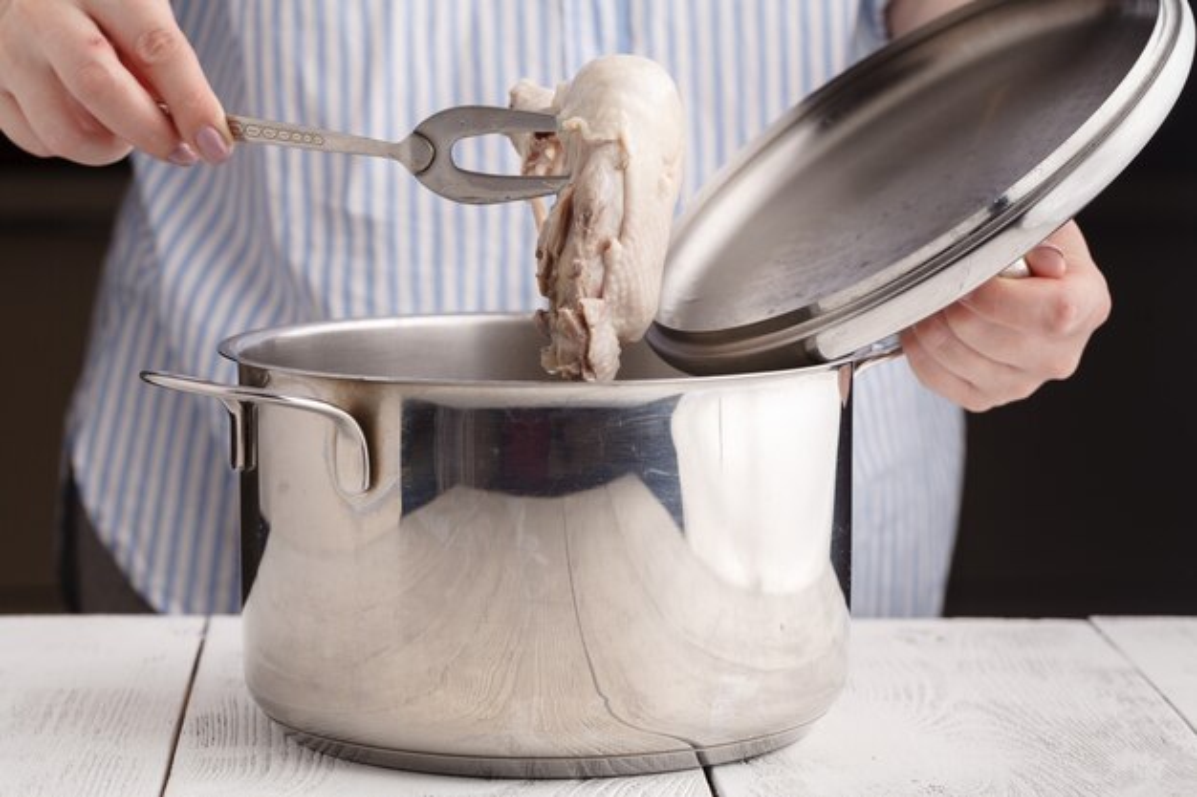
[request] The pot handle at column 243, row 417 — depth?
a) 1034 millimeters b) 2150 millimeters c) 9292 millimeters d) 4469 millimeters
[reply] a
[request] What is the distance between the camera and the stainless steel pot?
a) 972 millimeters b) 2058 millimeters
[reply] a
